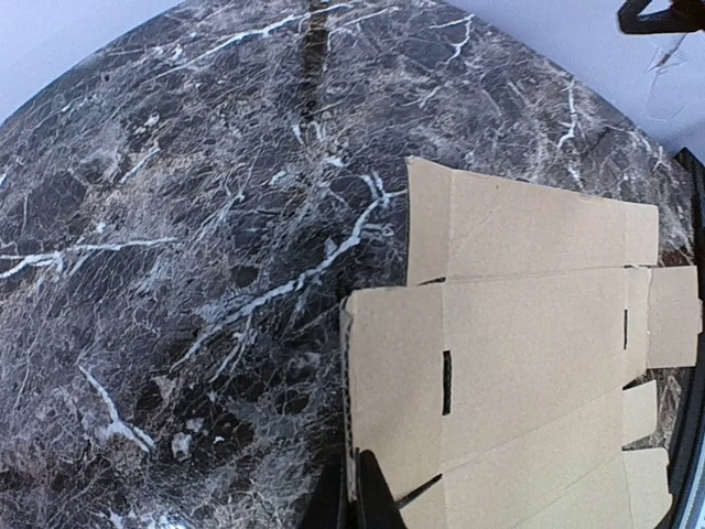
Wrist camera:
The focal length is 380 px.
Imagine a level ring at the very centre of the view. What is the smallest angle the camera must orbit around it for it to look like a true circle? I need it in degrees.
27

